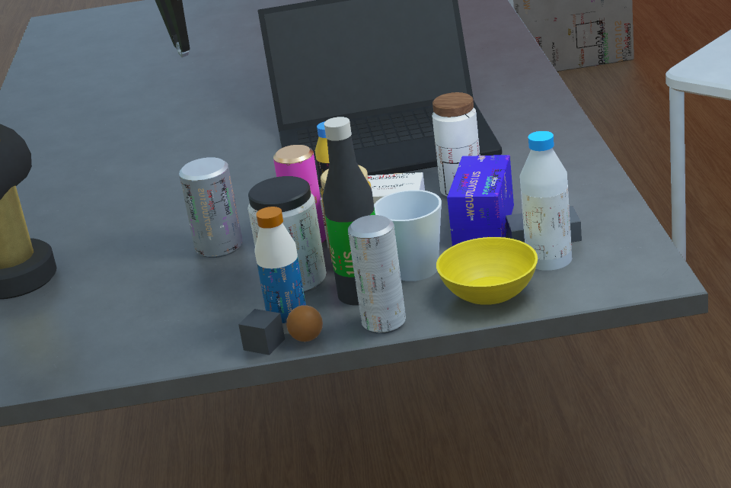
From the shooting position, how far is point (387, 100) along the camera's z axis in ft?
6.93

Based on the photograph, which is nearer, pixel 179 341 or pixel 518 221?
pixel 179 341

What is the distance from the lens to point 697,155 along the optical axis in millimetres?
3273

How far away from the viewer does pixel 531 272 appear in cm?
154.5

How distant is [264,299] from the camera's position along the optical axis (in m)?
1.56

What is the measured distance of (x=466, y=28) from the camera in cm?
246.8

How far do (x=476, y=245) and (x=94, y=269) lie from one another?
0.53 m

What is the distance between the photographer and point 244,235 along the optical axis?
181.7 cm

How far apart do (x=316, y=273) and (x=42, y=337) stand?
0.35 m

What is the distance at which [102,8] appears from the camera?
113.99 inches

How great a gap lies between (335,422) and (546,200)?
3.261 ft

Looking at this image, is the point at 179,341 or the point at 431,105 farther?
the point at 431,105

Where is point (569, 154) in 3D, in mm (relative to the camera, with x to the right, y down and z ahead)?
(298, -131, 1918)

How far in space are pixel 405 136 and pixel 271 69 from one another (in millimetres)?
252

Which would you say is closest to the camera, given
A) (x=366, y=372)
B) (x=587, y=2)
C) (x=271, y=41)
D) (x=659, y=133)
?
(x=271, y=41)

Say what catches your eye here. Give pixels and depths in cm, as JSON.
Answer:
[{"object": "bowl", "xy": [487, 269], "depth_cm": 162.4}, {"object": "bottle", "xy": [343, 203], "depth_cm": 154.4}]

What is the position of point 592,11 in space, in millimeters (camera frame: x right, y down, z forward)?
(659, -675, 3814)

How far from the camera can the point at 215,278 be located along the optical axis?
171.5 cm
